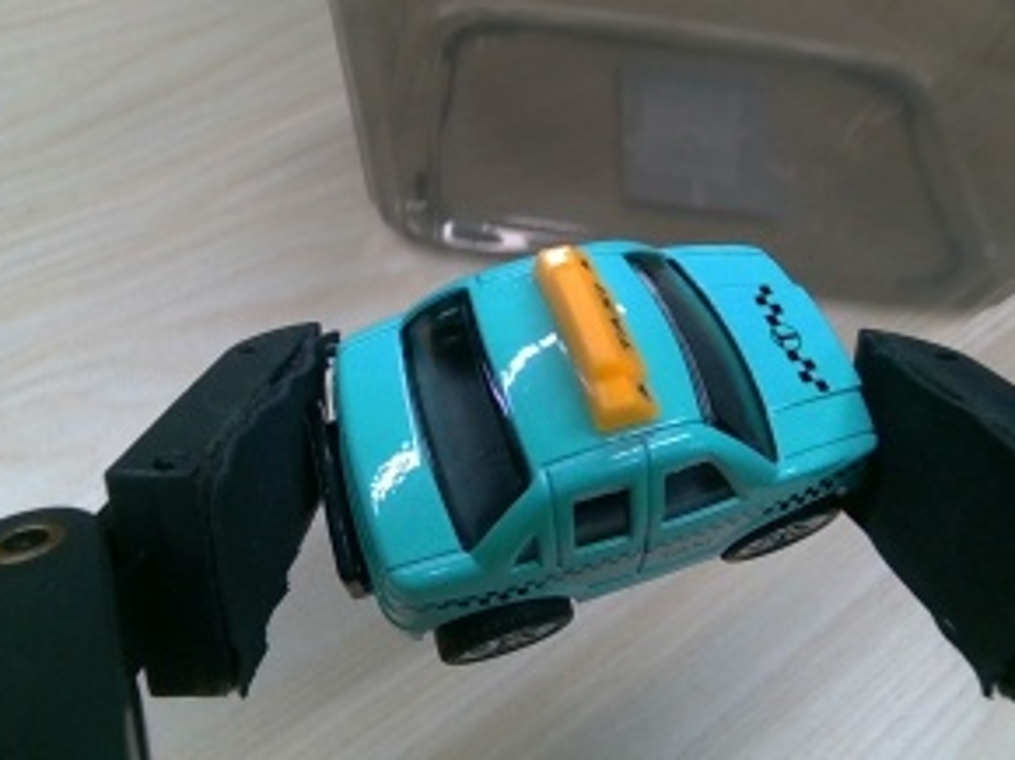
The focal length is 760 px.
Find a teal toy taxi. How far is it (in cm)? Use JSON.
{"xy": [603, 429], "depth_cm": 7.8}
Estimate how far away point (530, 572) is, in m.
0.082
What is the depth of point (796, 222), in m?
0.245
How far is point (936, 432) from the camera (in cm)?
8.1
